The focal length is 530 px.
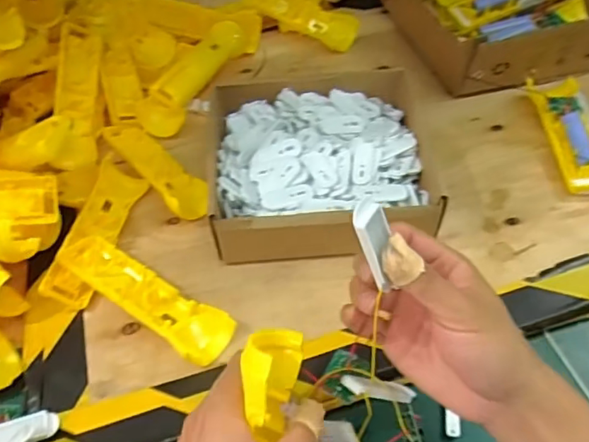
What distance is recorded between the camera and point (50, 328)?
0.46m

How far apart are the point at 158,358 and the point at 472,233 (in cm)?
30.6

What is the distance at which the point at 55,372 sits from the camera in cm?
43.3

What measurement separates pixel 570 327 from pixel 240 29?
523 mm

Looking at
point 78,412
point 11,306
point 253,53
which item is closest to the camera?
point 78,412

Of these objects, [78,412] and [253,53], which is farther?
[253,53]

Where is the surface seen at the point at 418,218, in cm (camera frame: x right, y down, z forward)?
(10.7, -0.2, 46.2)

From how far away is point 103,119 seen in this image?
609mm

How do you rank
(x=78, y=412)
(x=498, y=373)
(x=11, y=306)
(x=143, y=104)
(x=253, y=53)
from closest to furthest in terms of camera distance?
1. (x=498, y=373)
2. (x=78, y=412)
3. (x=11, y=306)
4. (x=143, y=104)
5. (x=253, y=53)

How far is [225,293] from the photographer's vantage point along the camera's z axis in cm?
48.2

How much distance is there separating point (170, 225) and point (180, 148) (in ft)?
0.37

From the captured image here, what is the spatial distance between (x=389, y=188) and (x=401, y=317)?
179 mm

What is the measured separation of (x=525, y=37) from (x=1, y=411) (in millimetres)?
621

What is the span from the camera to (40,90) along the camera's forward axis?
0.62 metres

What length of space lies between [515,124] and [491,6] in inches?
6.80

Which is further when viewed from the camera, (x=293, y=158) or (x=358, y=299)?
(x=293, y=158)

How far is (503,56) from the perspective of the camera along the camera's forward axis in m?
0.60

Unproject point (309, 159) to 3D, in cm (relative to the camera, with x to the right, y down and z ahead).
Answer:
(1.4, -5.9, 51.5)

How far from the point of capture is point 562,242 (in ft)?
1.63

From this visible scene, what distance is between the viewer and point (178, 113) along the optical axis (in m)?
0.61

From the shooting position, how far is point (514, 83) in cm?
62.4

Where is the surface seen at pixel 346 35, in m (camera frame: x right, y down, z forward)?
(0.070, -0.250, 0.717)

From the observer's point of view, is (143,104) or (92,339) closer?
(92,339)
